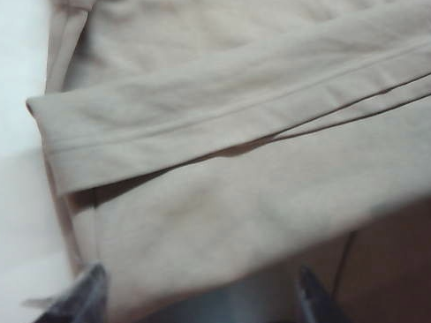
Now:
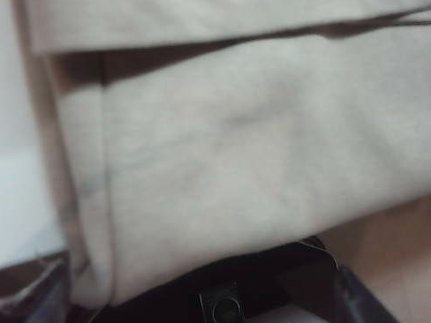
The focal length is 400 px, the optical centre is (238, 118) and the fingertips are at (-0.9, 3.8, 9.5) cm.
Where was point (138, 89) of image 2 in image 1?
[113, 205]
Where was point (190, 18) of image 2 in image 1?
[137, 163]
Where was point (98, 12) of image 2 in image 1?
[87, 170]
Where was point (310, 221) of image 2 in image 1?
[231, 270]
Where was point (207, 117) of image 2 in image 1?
[152, 214]
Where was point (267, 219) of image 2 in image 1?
[200, 271]
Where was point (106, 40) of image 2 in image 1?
[91, 182]
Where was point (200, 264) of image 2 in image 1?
[158, 300]
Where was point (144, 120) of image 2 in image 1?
[116, 220]
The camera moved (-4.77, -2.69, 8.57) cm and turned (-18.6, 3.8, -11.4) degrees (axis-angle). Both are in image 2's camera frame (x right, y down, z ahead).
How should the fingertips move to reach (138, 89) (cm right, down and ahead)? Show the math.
In image 1: (113, 205)
Lens distortion: small
Without the rotation = (113, 205) rotated by (18.6, -3.8, 11.4) degrees = (82, 45)
Parallax in x = 82 - 138 = -56 px
Pixels from centre = 82 - 238 = -156 px
Depth = (focal length × move right - pixels from centre × move ahead) / parallax = (400 × (-4.77) - (-156) × 8.57) / (-56) = (-1908 - (-1336.92)) / (-56) = -571.08 / (-56) = 10.2 cm
Right of the camera = (x - centre x) × depth / focal length = (138 - 238) × 10.2 / 400 = -2.5 cm
Down from the camera = (y - centre y) × depth / focal length = (89 - 118) × 10.2 / 400 = -0.7 cm
Offset = (right, down, depth) - fingertips = (-2.5, -0.7, 10.2) - (-0.9, 3.8, 9.5) = (-1.6, -4.5, 0.7) cm
If I closed now, would that point be between the fingertips? no
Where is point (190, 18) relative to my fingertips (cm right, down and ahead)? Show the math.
In image 1: (137, 163)
Lens distortion: small
Without the rotation = (137, 163) rotated by (18.6, -3.8, 11.4) degrees = (111, 7)
Parallax in x = 111 - 190 = -79 px
Pixels from centre = 111 - 238 = -127 px
Depth = (focal length × move right - pixels from centre × move ahead) / parallax = (400 × (-4.77) - (-127) × 8.57) / (-79) = (-1908 - (-1088.39)) / (-79) = -819.61 / (-79) = 10.4 cm
Right of the camera = (x - centre x) × depth / focal length = (190 - 238) × 10.4 / 400 = -1.2 cm
Down from the camera = (y - centre y) × depth / focal length = (18 - 118) × 10.4 / 400 = -2.6 cm
Offset = (right, down, depth) - fingertips = (-1.2, -2.6, 10.4) - (-0.9, 3.8, 9.5) = (-0.3, -6.4, 0.9) cm
If I closed now, would that point be between the fingertips? no
